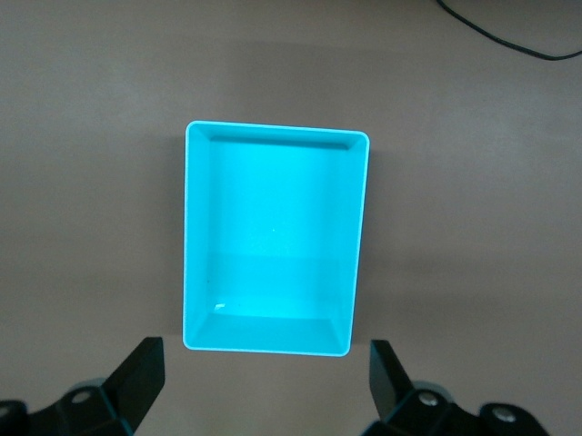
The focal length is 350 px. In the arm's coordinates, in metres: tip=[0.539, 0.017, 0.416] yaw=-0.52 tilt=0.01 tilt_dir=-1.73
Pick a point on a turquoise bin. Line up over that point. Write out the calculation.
Turquoise bin: at (272, 239)
Where the gripper would land: (282, 224)
Gap right in the picture ≈ -0.017 m
Gap up in the picture ≈ -0.023 m
Picture right, in the arm's axes = (cos(yaw), sin(yaw)) = (cos(-0.52), sin(-0.52)) = (0.868, -0.497)
Picture up, in the arm's axes = (-sin(yaw), cos(yaw)) = (0.497, 0.868)
Move = gap right · picture right + gap up · picture up = -0.017 · (0.868, -0.497) + (-0.023) · (0.497, 0.868) = (-0.026, -0.012) m
Target = tip + move = (0.539, 0.017) + (-0.026, -0.012) = (0.513, 0.005) m
Length of the move = √((-0.026)² + (-0.012)²) = 0.029 m
Lined up to begin with (within 0.02 m)? 0.029 ≥ 0.02, so no
